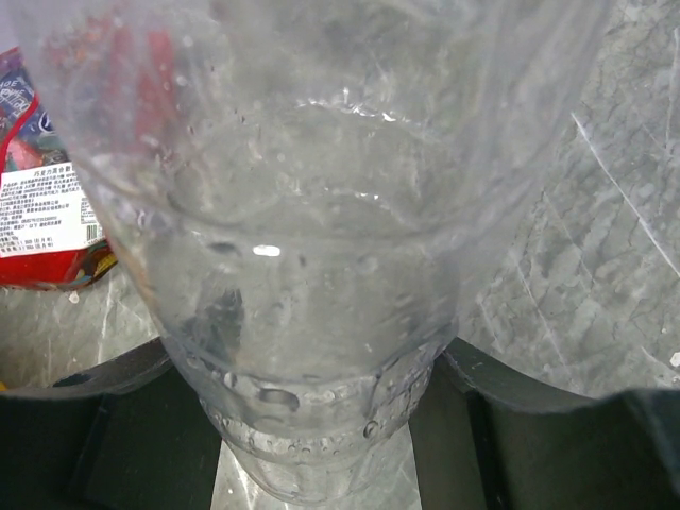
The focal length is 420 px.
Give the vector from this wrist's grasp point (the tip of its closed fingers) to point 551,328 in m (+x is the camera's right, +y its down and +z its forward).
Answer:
(0.128, 0.023, 0.088)

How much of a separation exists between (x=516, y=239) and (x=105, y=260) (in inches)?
11.24

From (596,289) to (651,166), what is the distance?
0.09 m

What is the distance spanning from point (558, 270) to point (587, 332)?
0.04m

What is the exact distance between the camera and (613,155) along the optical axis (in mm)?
257

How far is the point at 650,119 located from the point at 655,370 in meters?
0.15

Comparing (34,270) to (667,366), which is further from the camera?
(34,270)

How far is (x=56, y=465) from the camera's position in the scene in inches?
2.19

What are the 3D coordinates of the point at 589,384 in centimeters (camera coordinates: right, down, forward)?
(13.7, 6.9, 22.5)

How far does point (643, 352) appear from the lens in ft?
0.73

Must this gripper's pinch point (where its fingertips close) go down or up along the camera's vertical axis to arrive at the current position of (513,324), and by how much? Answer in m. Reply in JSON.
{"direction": "down", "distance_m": 0.021}

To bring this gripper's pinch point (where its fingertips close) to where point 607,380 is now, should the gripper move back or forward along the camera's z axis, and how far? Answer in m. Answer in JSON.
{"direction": "forward", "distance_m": 0.074}

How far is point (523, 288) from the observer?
247mm

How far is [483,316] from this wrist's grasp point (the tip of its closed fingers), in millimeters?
136

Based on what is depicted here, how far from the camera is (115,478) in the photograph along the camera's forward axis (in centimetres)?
6.8

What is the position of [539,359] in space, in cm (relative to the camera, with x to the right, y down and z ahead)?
(11.4, 5.8, 23.4)

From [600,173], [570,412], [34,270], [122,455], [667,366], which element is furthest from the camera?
[34,270]

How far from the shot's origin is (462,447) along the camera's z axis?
0.07m

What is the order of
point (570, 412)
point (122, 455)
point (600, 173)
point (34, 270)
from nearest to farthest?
point (570, 412), point (122, 455), point (600, 173), point (34, 270)

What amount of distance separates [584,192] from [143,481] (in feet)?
0.89

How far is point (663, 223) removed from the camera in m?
0.24

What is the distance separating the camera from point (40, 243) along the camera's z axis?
0.27 m

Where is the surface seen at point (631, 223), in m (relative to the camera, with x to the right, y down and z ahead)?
(0.173, -0.020, 0.243)

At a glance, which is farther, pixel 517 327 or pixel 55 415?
pixel 517 327

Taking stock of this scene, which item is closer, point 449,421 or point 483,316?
point 449,421

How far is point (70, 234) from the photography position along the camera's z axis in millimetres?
264

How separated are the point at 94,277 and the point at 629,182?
369 millimetres
